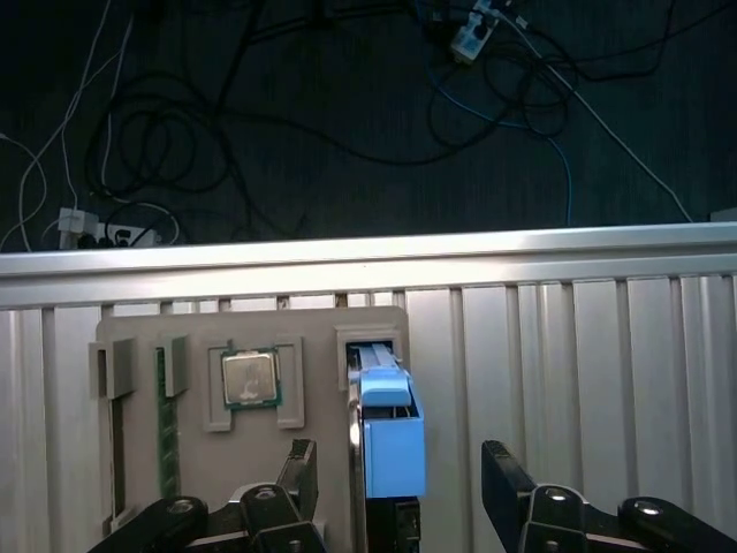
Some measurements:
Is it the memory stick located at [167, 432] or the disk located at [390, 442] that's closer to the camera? Weighing the memory stick located at [167, 432] against the disk located at [390, 442] for camera distance, the nearer is the disk.
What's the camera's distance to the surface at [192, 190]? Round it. Along the camera's viewing axis, the surface at [192, 190] is 114 cm out.
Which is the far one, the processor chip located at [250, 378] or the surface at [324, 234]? Between the processor chip located at [250, 378] and the surface at [324, 234], the greater distance from the camera belongs to the surface at [324, 234].
